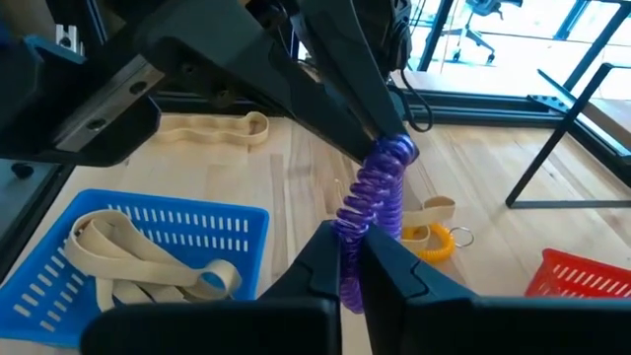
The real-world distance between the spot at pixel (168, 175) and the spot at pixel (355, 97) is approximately 320 millimeters.
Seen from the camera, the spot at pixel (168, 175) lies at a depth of 358 millimeters.
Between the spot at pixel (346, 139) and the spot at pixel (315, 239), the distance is 31 millimeters.
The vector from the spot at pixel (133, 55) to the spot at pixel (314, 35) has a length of 57 millimeters.
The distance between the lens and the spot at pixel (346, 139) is 97 millimeters.
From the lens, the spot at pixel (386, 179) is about 94 millimeters away.
